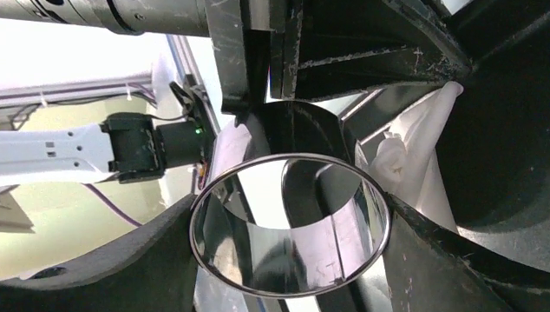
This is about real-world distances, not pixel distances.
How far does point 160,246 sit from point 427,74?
0.128 metres

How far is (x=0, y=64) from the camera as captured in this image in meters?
0.748

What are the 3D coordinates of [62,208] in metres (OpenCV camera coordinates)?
(-0.535, 0.131, 0.962)

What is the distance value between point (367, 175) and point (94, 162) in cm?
39.6

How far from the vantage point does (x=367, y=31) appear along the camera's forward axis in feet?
0.447

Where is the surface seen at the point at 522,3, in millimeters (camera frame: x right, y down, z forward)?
(90, -55, 130)

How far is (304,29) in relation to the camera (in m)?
0.135

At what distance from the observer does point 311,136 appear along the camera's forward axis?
118 millimetres

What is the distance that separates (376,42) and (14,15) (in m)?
0.127

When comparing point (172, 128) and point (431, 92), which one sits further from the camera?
point (172, 128)

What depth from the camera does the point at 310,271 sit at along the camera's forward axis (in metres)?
0.144

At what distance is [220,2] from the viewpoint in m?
0.101

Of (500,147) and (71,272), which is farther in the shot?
(500,147)

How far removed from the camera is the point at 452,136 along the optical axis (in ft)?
0.597

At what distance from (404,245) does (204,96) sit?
1.526 ft

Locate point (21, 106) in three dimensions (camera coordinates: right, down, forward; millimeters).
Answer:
(-540, -105, 818)

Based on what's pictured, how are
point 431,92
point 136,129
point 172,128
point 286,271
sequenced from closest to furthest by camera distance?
point 286,271 < point 431,92 < point 136,129 < point 172,128

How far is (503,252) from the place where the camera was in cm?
16.8

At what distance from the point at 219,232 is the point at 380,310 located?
17.5 centimetres

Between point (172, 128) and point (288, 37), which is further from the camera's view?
point (172, 128)

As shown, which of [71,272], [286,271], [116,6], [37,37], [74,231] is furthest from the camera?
[74,231]

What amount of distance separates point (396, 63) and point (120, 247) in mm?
123

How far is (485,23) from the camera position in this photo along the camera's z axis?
0.139 metres
